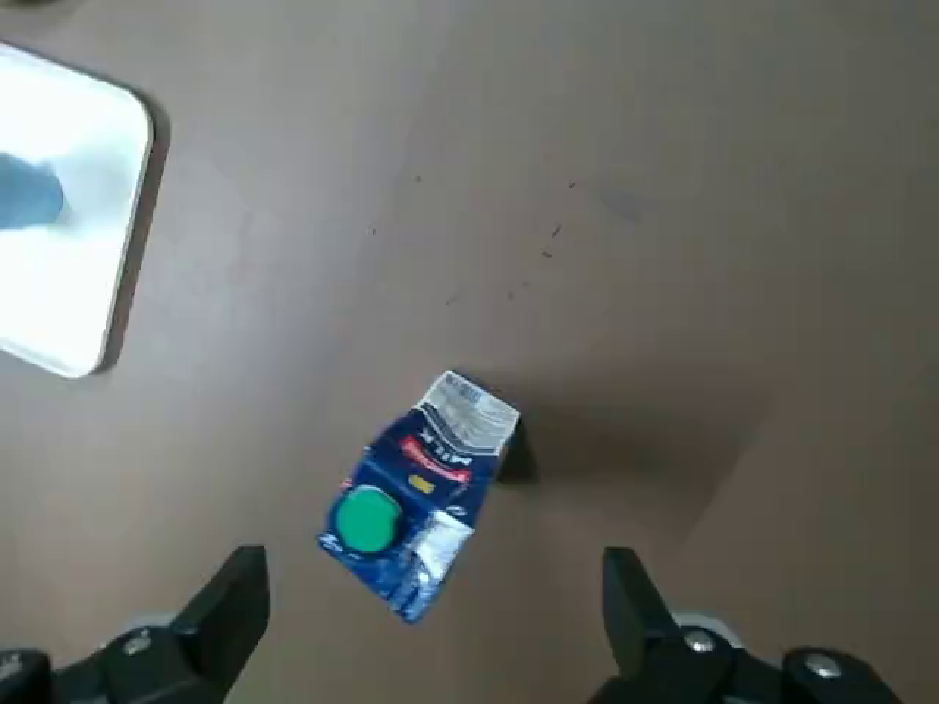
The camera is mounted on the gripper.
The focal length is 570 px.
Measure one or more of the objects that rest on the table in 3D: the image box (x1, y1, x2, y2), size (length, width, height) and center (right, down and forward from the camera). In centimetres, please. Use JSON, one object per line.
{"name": "blue carton", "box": [318, 371, 521, 623], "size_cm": [8.1, 6.9, 19.8], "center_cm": [-2.0, 7.6, 38.3]}

